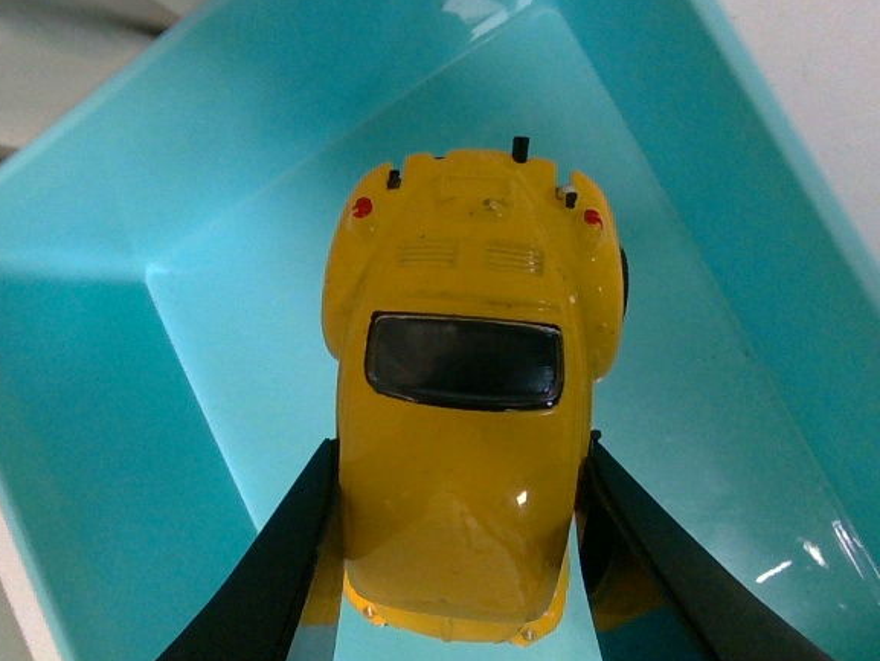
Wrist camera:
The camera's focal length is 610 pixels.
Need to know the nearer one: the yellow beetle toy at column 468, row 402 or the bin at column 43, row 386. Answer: The yellow beetle toy
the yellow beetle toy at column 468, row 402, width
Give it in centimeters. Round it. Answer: 4 cm
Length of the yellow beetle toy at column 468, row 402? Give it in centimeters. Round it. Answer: 7 cm
